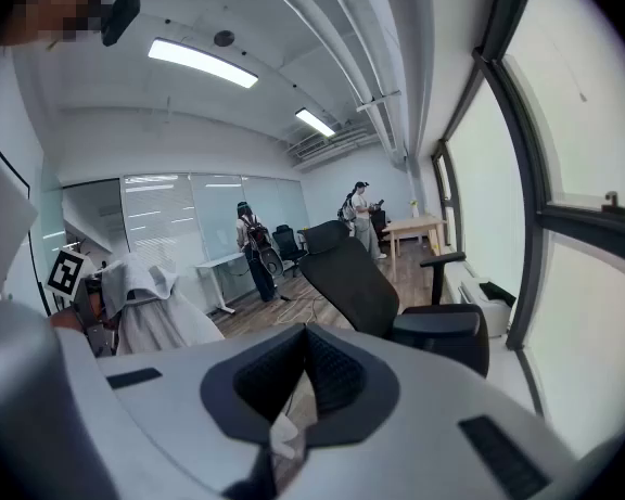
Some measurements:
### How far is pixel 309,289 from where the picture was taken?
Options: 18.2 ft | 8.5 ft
8.5 ft

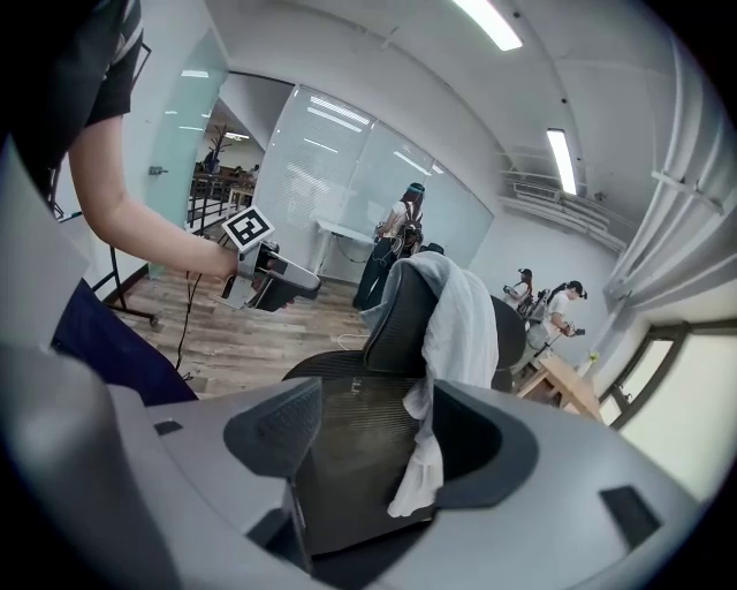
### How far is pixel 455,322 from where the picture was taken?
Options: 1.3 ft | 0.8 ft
0.8 ft

